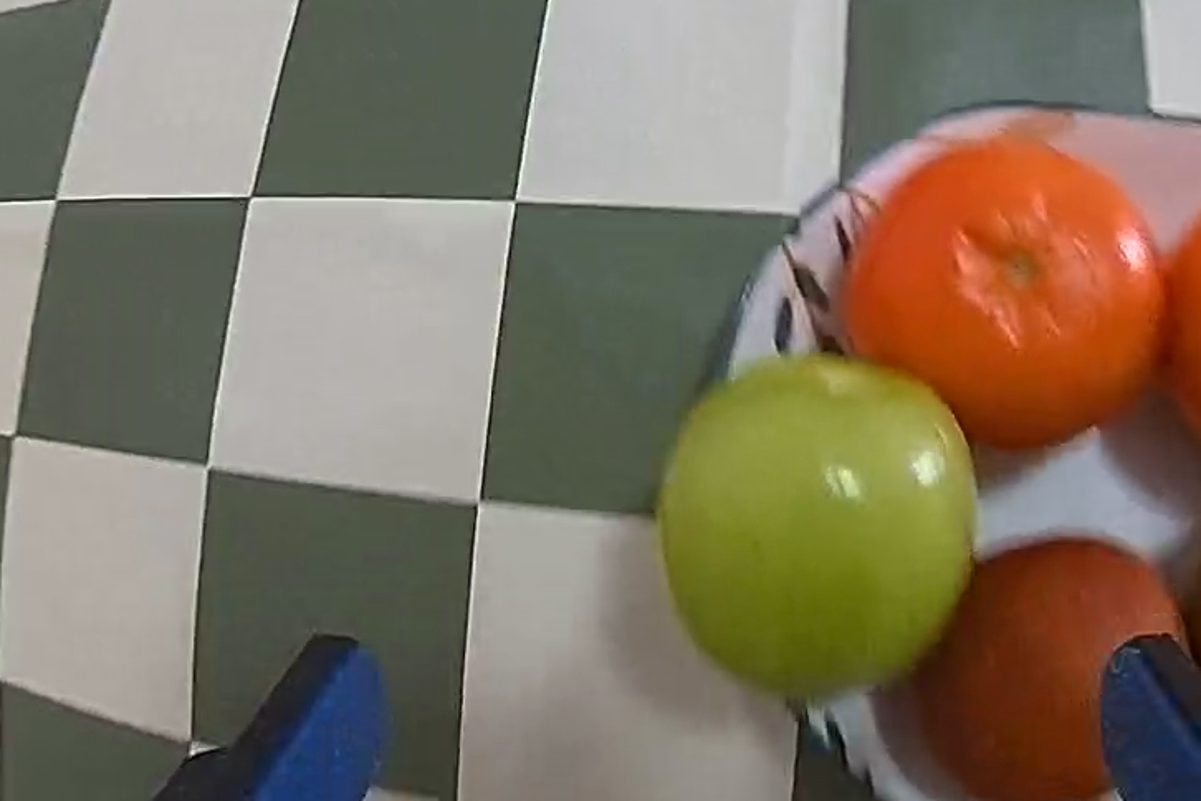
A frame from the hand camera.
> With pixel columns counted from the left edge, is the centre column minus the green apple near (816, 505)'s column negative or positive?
negative
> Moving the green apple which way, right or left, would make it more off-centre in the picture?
right
